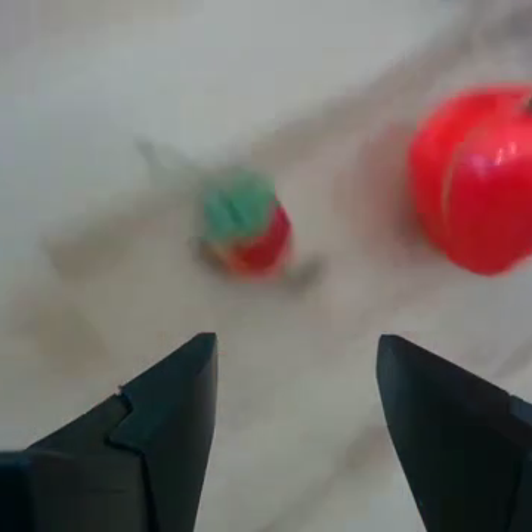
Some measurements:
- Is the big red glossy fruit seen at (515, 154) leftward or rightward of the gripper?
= right
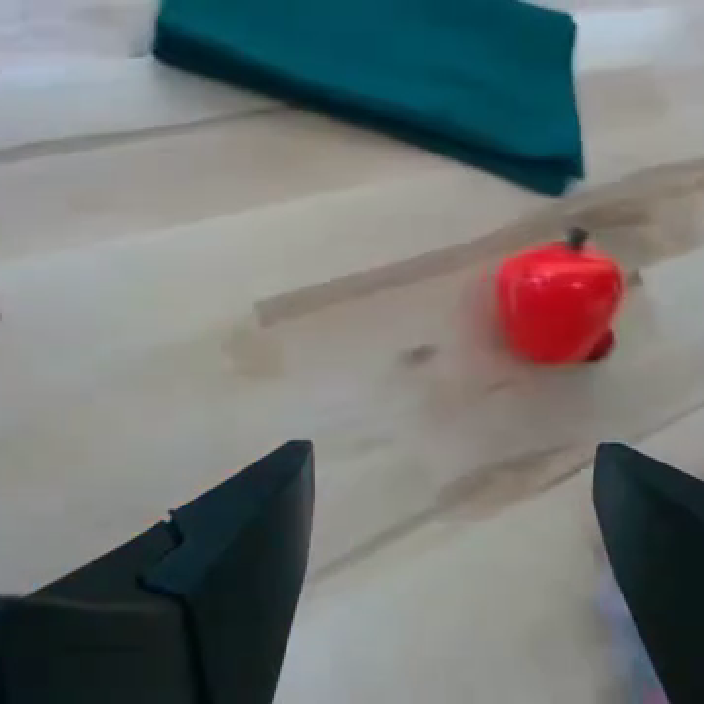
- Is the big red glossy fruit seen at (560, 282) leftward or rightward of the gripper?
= right
